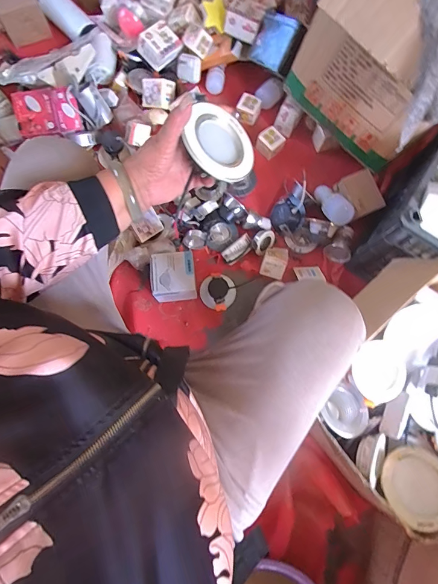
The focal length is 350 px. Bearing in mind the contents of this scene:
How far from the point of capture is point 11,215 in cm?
35.9

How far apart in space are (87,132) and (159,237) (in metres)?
0.366

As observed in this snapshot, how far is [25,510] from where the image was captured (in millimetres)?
181

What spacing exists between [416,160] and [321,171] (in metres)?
0.238

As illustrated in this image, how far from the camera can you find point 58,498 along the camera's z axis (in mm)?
203

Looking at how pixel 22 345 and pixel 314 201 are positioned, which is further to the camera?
pixel 314 201

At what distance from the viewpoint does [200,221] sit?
0.901 m

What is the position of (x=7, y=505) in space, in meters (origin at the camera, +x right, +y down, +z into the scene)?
(-0.104, 0.105, 0.175)

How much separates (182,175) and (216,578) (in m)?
0.406

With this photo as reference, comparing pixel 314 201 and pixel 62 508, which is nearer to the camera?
pixel 62 508

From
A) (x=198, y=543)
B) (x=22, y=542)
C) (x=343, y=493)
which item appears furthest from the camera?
(x=343, y=493)

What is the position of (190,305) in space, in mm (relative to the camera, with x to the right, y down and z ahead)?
(-70, 34, 881)

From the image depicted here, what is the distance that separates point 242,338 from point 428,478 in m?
0.417

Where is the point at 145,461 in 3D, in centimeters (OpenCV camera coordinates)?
(-5.0, 11.6, 24.3)

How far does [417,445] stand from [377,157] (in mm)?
623

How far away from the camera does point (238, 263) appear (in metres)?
0.882

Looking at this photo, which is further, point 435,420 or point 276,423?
point 435,420

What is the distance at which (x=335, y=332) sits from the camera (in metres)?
0.386

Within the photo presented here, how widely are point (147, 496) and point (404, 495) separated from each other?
1.687 feet

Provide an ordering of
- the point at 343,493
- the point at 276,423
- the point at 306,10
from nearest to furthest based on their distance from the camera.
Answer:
the point at 276,423 → the point at 343,493 → the point at 306,10

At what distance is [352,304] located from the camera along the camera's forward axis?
16.06 inches

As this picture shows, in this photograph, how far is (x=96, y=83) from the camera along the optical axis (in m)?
0.987

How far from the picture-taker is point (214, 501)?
0.272 m
